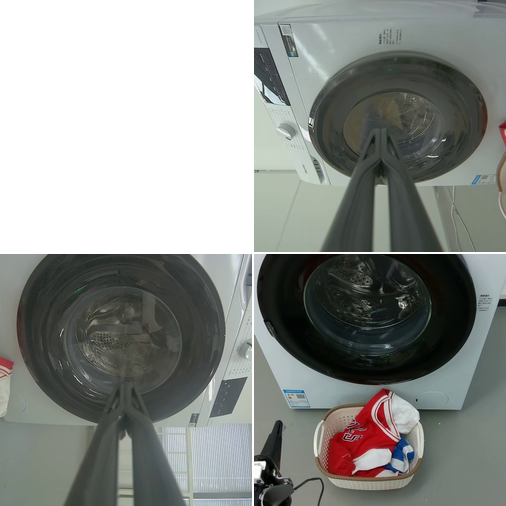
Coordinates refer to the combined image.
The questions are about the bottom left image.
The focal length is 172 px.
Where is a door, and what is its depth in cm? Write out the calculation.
Location: (49, 306)
Endpoints: (18, 338), (224, 338)
Apparent size = 224 − 18 = 206 px
Physical size ≈ 48.8 cm
Distance = focal length × physical size / apparent size = 172 × 48.8 / 206 = 40.7 cm
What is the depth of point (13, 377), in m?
0.520
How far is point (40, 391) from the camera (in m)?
0.545
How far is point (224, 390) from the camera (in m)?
0.527
